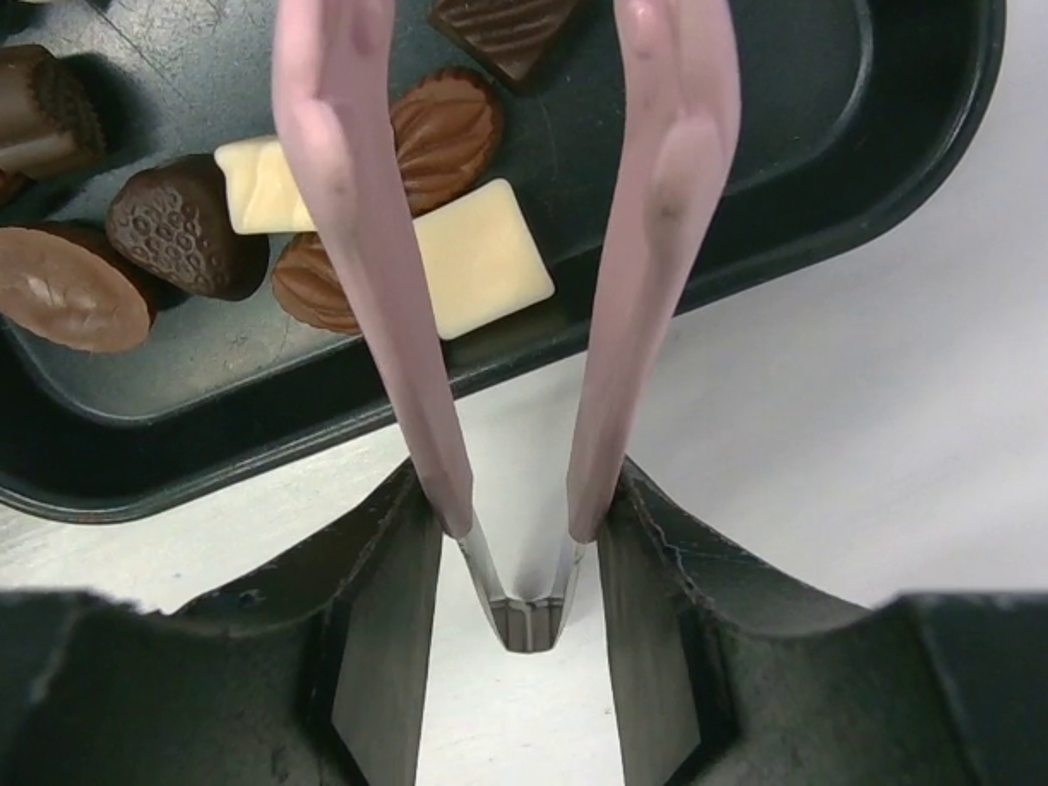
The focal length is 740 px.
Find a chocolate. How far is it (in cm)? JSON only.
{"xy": [168, 221], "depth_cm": 15.4}
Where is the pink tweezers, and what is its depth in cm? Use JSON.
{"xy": [324, 161], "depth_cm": 6.8}
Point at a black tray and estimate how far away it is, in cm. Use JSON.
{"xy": [88, 435], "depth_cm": 18.4}
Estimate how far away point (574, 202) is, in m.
0.17
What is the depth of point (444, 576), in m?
0.21
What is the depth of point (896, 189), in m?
0.15
